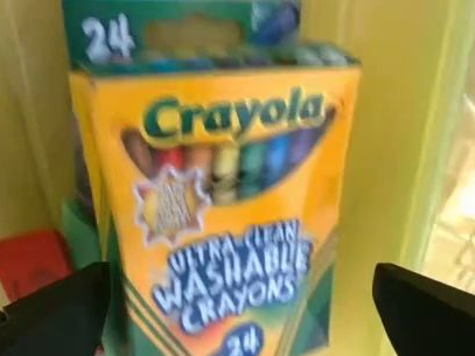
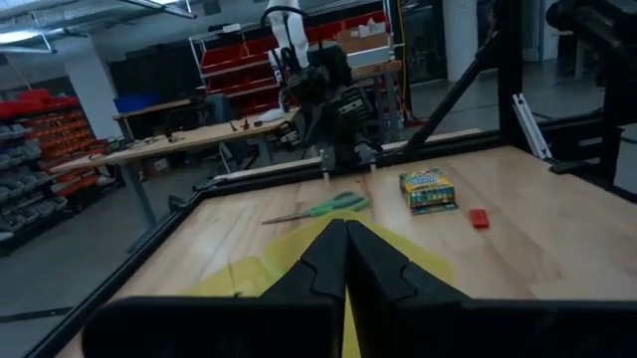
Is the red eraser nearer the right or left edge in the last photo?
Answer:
right
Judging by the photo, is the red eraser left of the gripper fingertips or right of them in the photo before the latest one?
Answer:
left
